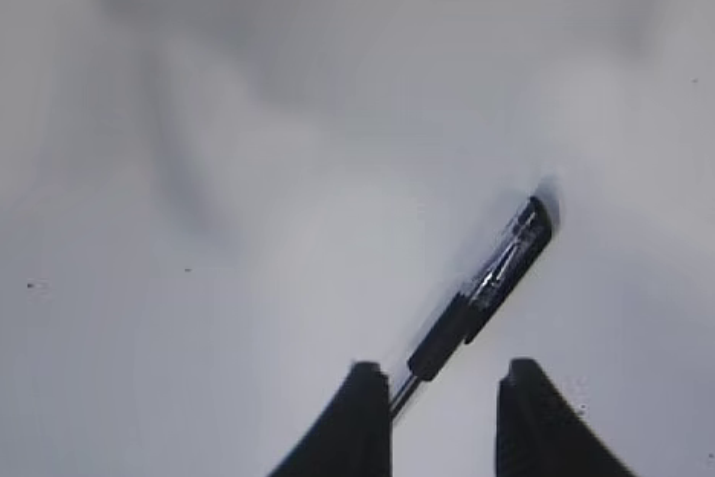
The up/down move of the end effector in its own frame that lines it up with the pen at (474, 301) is 4.3 centimeters down.
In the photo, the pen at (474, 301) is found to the right of the gripper.
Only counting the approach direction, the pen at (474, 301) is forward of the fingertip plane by 9.9 centimeters.
